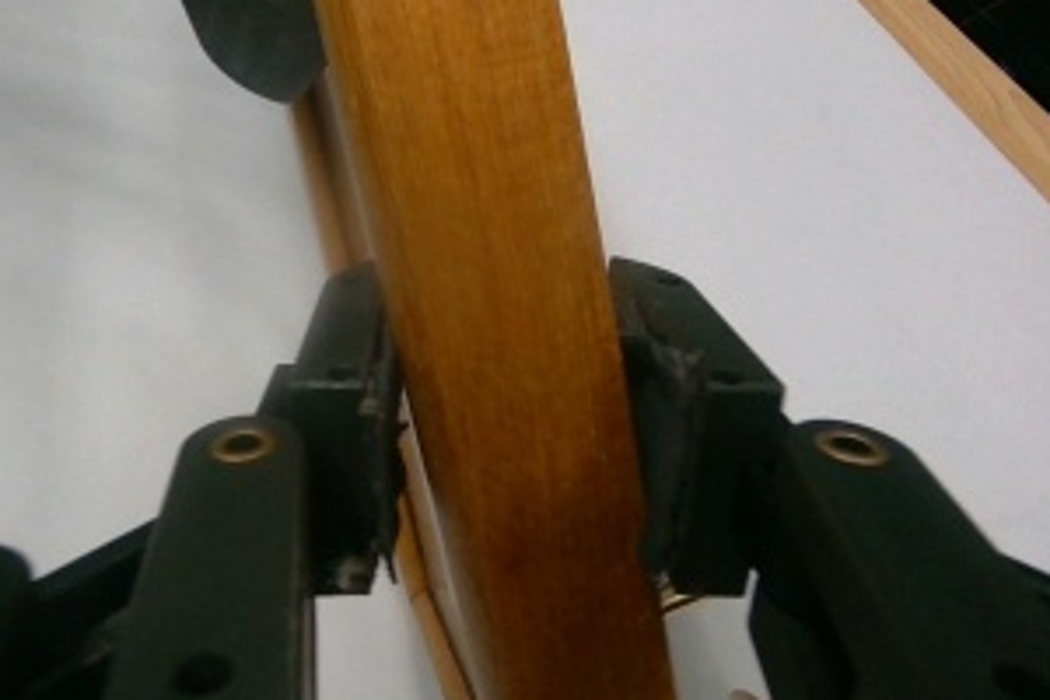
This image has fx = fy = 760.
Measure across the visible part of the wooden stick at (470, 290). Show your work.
Real span: about 2.2 cm
Endpoints: (388, 307), (601, 264)
Apparent span = sqrt((601 - 388)^2 + (307 - 264)^2) = 217 px
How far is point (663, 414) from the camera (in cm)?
7.8
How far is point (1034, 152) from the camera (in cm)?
38.9
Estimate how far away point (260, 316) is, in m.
0.254
